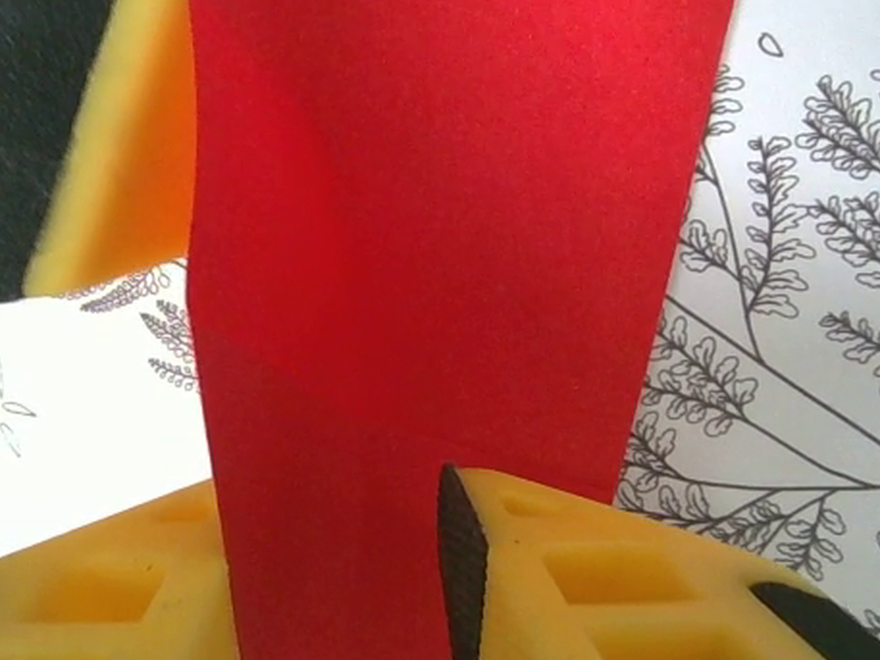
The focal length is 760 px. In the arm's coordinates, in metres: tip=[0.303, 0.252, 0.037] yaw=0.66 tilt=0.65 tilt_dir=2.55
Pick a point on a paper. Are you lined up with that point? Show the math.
Paper: pixel (438, 183)
Spot straight below the gripper: (384, 478)
Offset right in the picture: about 0.010 m
Offset up in the picture: about 0.044 m
Picture right, in the arm's axes = (cos(yaw), sin(yaw)) = (cos(0.66), sin(0.66)) = (0.790, 0.613)
Picture up, in the arm's axes = (-sin(yaw), cos(yaw)) = (-0.613, 0.790)
Move = offset right * picture right + offset up * picture up = 0.010 * (0.790, 0.613) + 0.044 * (-0.613, 0.790) = (-0.019, 0.041) m
Target = tip + move = (0.303, 0.252) + (-0.019, 0.041) = (0.284, 0.293) m
Distance to move = sqrt((-0.019)^2 + 0.041^2) = 0.045 m
Lined up (within 0.02 m)? 0.045 >= 0.02, so no
